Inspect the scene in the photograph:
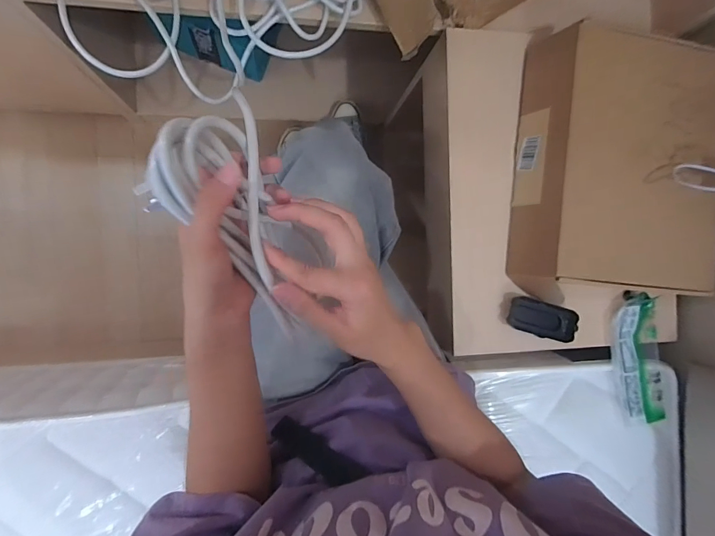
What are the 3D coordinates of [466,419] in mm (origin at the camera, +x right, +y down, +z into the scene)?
(106, 147, 380)

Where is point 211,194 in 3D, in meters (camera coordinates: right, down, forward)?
(-0.095, -0.047, 0.254)

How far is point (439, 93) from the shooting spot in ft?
1.968

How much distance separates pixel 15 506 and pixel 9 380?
226mm

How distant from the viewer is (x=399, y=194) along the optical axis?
102.6cm

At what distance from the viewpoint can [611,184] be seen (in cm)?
56.7

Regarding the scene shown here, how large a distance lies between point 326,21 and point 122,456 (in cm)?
66.9

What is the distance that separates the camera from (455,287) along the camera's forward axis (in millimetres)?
593

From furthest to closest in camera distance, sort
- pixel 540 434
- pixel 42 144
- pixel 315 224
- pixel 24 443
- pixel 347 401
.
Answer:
pixel 42 144 → pixel 540 434 → pixel 24 443 → pixel 347 401 → pixel 315 224

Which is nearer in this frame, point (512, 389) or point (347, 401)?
point (347, 401)

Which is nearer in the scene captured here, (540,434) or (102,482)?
(102,482)

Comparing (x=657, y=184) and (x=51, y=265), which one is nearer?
(x=657, y=184)

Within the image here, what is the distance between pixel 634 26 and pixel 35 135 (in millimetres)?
1212

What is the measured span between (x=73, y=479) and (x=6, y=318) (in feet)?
1.902

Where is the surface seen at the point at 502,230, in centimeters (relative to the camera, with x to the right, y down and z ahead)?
(22.3, -5.8, 60.4)

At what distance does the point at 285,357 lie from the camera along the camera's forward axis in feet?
1.499

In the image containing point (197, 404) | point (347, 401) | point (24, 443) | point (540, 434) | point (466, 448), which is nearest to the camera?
point (197, 404)

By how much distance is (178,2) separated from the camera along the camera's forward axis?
534mm

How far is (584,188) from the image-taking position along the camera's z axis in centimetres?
57.5

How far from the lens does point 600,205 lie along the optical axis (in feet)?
1.903

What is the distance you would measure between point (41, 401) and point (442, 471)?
559mm

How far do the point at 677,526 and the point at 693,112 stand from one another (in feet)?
2.035

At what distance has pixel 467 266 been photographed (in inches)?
23.56
